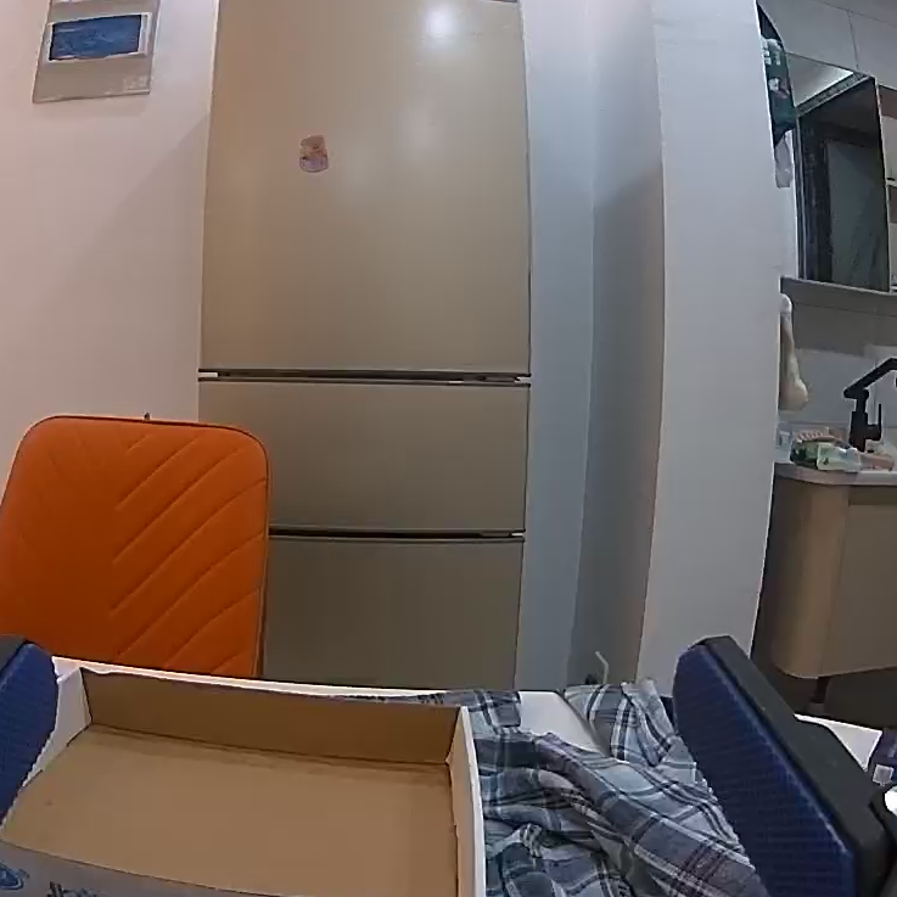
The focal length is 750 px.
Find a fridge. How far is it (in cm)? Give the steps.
Position in the image: (369, 89)
Opposite edges: (202, 303), (528, 303)
Size in pixels = 528 - 202 = 326 px
True size ≈ 50.6 cm
Distance from the camera = focal length × true size / size in pixels = 750 × 50.6 / 326 = 116.4 cm
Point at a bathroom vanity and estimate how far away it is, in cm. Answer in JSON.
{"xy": [884, 567], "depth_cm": 119.0}
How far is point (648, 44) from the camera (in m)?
1.20
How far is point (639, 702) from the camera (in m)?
0.46
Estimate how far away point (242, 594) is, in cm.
69.8
